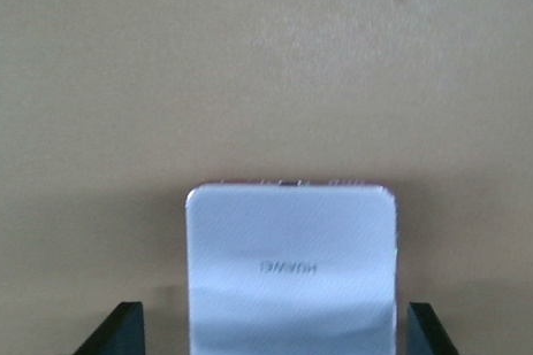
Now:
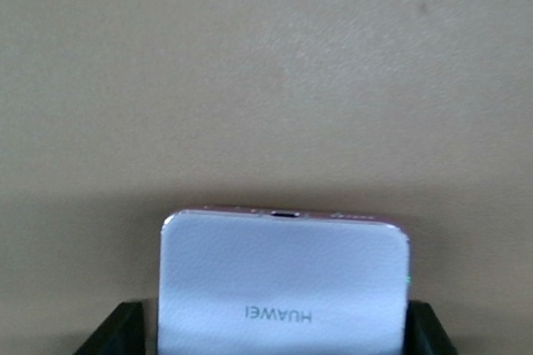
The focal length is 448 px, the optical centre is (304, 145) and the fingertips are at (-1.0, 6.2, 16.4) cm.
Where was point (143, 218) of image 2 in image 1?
[168, 196]
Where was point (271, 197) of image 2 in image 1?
[277, 171]
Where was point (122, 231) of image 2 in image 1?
[150, 209]
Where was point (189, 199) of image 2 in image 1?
[207, 176]
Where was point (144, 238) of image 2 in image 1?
[169, 214]
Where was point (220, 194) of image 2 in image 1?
[233, 171]
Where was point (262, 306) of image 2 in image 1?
[275, 260]
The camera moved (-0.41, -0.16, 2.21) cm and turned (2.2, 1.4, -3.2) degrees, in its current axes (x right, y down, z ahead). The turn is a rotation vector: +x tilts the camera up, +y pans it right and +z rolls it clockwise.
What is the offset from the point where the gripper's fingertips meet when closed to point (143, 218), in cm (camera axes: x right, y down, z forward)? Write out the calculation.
In image 1: (168, 196)
Lens distortion: small, but the parallax is too slight for a reliable depth
Depth ≈ 14.4 cm
Right of the camera = (x - centre x) × depth / focal length = (143 - 304) × 14.4 / 448 = -5.2 cm
Down from the camera = (y - centre y) × depth / focal length = (218 - 145) × 14.4 / 448 = 2.3 cm
Offset = (right, down, depth) - fingertips = (-5.2, 2.3, 14.4) - (-1.0, 6.2, 16.4) = (-4.2, -3.9, -2.0) cm
Would closing now pinch that exact spot? no
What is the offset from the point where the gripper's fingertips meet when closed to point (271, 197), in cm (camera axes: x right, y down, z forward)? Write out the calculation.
In image 1: (277, 171)
Lens distortion: small
Without the rotation = (277, 171) rotated by (-2.2, -1.4, 3.2) degrees = (264, 186)
Parallax in y = 186 - 197 = -11 px
Pixels from centre = 186 - 145 = 41 px
Depth = (focal length × move down - pixels from centre × move ahead) / parallax = (448 × (-0.16) - 41 × 2.21) / (-11) = (-71.68 - 90.61) / (-11) = -162.29 / (-11) = 14.8 cm
Right of the camera = (x - centre x) × depth / focal length = (271 - 304) × 14.8 / 448 = -1.1 cm
Down from the camera = (y - centre y) × depth / focal length = (197 - 145) × 14.8 / 448 = 1.7 cm
Offset = (right, down, depth) - fingertips = (-1.1, 1.7, 14.8) - (-1.0, 6.2, 16.4) = (-0.1, -4.5, -1.6) cm
Would closing now pinch that exact spot? no
